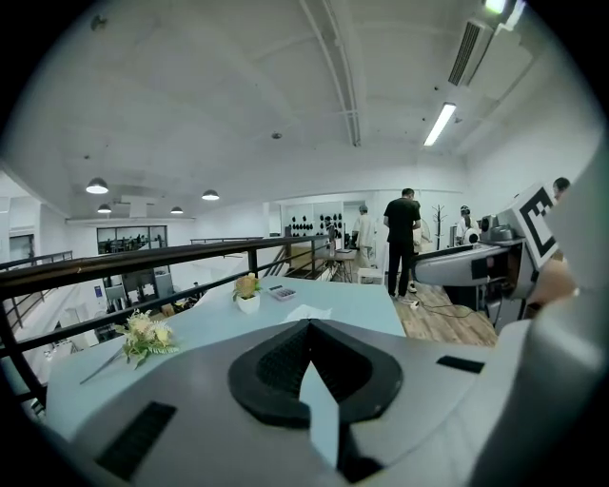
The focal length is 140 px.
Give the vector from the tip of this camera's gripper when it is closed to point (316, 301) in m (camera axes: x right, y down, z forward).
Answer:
(0.035, 0.194, 0.494)

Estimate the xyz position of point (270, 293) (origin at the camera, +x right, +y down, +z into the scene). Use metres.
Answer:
(-0.176, 0.235, 0.674)

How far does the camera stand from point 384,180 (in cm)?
304.1

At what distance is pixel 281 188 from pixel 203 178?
287.0 centimetres

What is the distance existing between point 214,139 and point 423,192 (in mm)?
5205

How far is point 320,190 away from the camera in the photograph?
11.601 feet

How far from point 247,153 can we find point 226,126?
3.808 ft

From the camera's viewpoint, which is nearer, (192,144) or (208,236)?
(192,144)

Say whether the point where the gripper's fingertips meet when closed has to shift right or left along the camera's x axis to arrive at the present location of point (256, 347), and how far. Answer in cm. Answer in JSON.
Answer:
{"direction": "left", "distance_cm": 3.2}

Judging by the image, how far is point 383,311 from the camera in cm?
48.9

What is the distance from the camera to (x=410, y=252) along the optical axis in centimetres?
189.7

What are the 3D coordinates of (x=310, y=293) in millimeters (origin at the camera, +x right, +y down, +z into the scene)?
(20, 242, 704)

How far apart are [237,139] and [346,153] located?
2.75 meters

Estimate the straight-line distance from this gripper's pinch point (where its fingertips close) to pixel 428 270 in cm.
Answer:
12.7

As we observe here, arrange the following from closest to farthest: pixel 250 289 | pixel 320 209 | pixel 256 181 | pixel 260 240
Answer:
pixel 250 289 → pixel 260 240 → pixel 256 181 → pixel 320 209

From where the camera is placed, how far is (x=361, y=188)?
3.24m

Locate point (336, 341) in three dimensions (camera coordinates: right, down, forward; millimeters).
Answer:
(16, 53, 69)

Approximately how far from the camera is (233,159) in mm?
3613

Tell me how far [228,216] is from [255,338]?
5582 millimetres

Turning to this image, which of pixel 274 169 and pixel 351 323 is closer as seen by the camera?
pixel 351 323

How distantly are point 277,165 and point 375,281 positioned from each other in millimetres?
3838

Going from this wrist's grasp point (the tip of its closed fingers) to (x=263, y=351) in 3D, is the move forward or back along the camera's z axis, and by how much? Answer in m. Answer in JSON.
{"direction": "back", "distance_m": 0.053}

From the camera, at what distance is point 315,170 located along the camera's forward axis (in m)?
3.50

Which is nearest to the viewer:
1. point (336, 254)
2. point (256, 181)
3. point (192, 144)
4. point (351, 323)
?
point (351, 323)

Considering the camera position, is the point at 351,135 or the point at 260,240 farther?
the point at 351,135

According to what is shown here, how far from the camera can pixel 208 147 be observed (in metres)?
2.87

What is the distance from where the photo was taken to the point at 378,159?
3016mm
